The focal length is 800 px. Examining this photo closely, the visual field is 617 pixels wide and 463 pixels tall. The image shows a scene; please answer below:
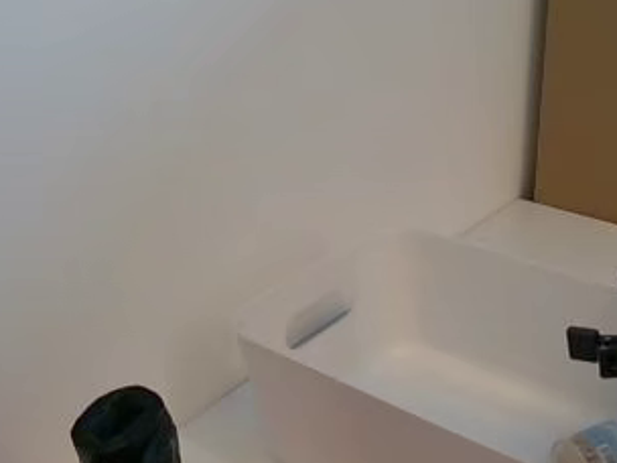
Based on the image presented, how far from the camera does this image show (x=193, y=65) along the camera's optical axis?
1.862 ft

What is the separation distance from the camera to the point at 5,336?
20.06 inches

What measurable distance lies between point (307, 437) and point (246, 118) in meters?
0.237

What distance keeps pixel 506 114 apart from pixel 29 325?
584 millimetres

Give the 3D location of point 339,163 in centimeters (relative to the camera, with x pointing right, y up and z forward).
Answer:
(2.9, 5.8, 70.5)

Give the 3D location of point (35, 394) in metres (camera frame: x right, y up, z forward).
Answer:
(-0.172, -0.106, 0.535)

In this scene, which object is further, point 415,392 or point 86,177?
point 415,392

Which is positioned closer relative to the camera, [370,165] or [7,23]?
[7,23]

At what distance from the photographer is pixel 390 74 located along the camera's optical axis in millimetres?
729

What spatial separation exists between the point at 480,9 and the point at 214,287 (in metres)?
0.405

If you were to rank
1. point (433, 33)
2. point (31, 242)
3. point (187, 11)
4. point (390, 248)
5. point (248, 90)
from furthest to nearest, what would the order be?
point (433, 33), point (390, 248), point (248, 90), point (187, 11), point (31, 242)

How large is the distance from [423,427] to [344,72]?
0.343 m

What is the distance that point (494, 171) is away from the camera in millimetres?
912

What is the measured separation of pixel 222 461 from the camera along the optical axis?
23.34 inches

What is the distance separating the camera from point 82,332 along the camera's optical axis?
1.806ft

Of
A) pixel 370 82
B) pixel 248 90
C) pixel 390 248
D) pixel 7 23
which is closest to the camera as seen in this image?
pixel 7 23

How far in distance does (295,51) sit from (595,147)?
0.412 metres

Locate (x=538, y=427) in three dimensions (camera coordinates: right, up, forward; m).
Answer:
(0.177, -0.151, 0.589)

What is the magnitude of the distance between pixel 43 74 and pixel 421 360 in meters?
0.363

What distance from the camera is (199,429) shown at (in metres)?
0.628

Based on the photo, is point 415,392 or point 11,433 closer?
point 11,433

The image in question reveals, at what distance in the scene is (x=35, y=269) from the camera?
20.25 inches

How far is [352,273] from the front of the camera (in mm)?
639
